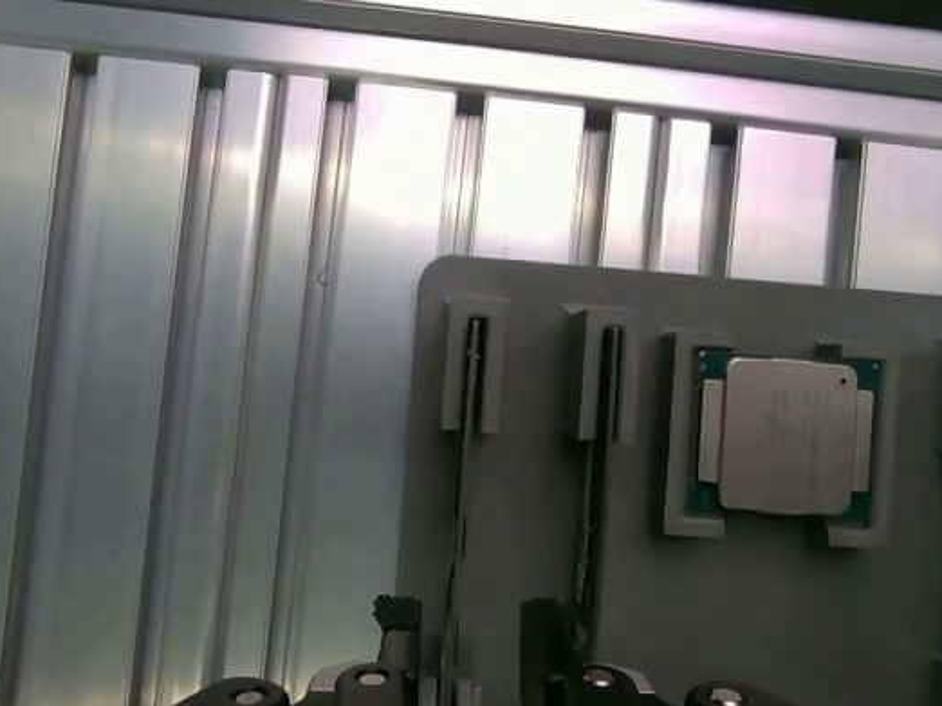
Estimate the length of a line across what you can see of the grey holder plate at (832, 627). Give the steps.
True size ~ 12.1 cm
Opposite edges: (686, 689), (719, 280)
Size in the image = sqrt((719 - 686)**2 + (689 - 280)**2) = 410 px
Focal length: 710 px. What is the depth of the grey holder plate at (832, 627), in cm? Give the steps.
Distance = focal length * true size / size in the image = 710 * 12.1 / 410 = 21.0 cm
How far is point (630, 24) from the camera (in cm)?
22.1
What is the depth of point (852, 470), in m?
0.20
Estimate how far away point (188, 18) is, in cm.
21.7
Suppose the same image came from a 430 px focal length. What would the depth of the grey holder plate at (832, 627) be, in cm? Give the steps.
Distance = focal length * true size / size in the image = 430 * 12.1 / 410 = 12.7 cm
